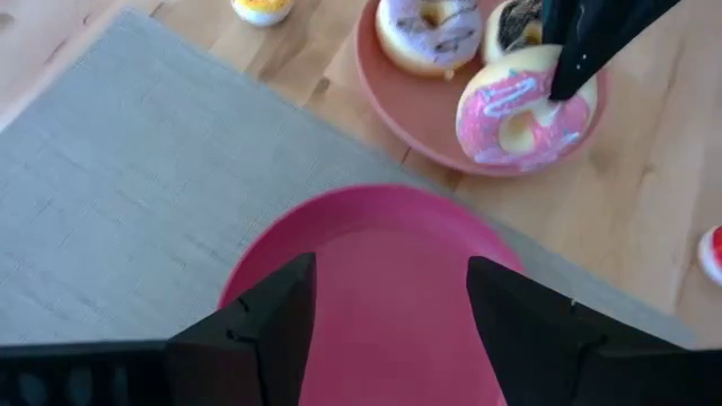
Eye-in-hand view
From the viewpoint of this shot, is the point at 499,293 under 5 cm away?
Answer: No
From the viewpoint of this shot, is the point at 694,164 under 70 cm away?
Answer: Yes
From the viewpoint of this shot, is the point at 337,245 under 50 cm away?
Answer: Yes
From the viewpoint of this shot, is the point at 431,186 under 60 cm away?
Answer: Yes
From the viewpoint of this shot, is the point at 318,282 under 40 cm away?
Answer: Yes
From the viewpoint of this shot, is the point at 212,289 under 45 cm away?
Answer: Yes
